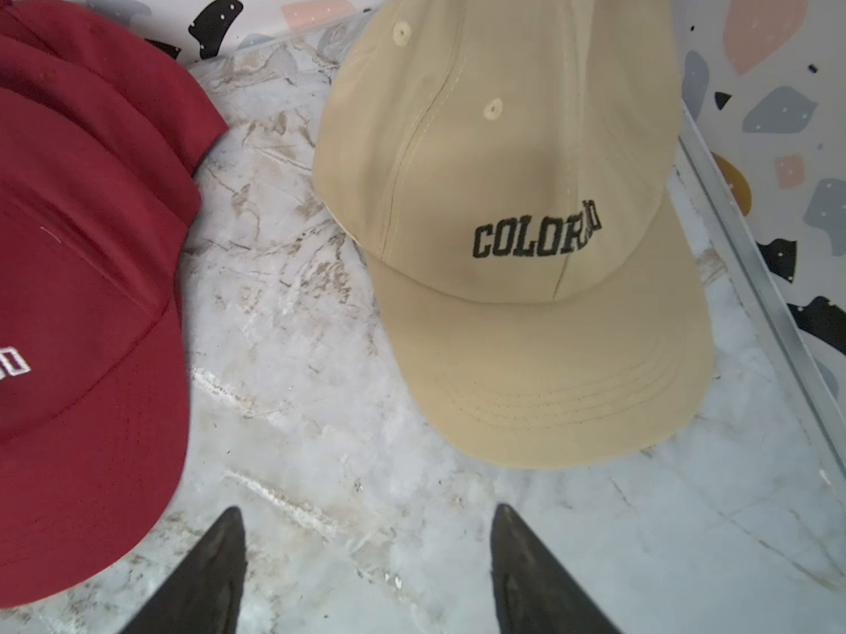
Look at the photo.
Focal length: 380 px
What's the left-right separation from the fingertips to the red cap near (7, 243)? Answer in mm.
My estimate is 171 millimeters left.

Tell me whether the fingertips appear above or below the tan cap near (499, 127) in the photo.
In the photo, the fingertips are below the tan cap near (499, 127).

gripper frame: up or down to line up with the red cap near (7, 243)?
To aim directly at the red cap near (7, 243), the end effector must shift, in its own frame, up.

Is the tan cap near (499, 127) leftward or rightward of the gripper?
Should be right.

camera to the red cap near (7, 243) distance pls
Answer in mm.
I'd say 178 millimeters.

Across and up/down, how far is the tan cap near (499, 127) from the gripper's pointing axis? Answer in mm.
The gripper should go 57 millimeters right and 79 millimeters up.

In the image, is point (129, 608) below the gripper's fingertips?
Yes.

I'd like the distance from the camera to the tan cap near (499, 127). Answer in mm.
I'd estimate 170 millimeters.

